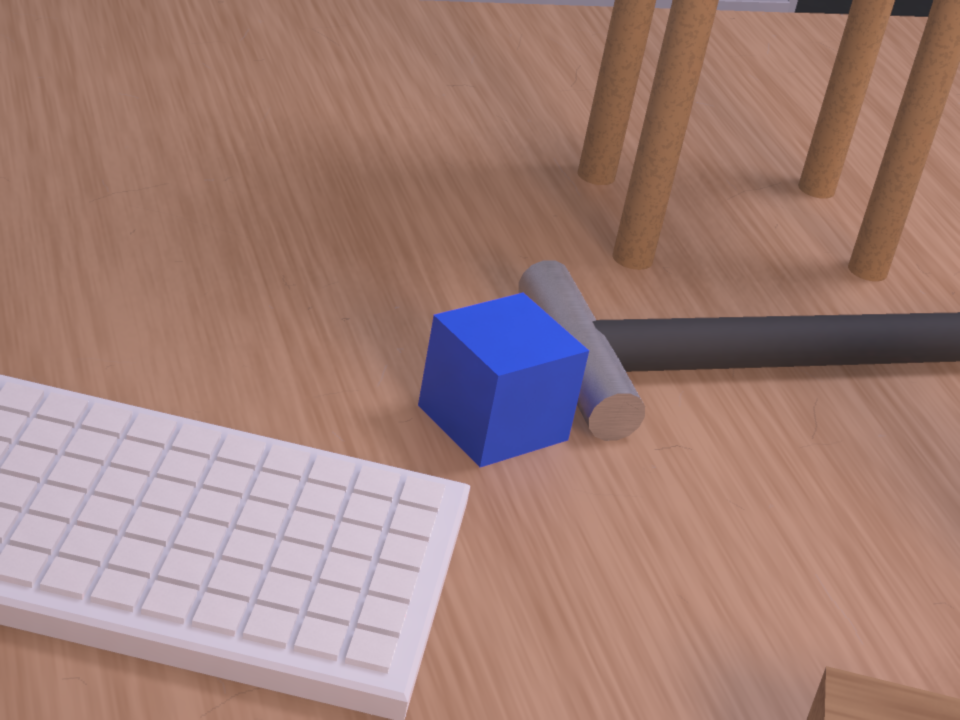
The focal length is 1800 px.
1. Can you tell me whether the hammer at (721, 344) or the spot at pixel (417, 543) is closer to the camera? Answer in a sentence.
The spot at pixel (417, 543) is nearer the lens.
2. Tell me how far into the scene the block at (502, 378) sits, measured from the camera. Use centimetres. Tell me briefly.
Somewhere near 75 centimeters.
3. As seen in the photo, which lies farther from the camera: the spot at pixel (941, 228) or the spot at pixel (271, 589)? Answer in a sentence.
My answer is the spot at pixel (941, 228).
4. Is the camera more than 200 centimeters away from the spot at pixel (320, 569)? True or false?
False
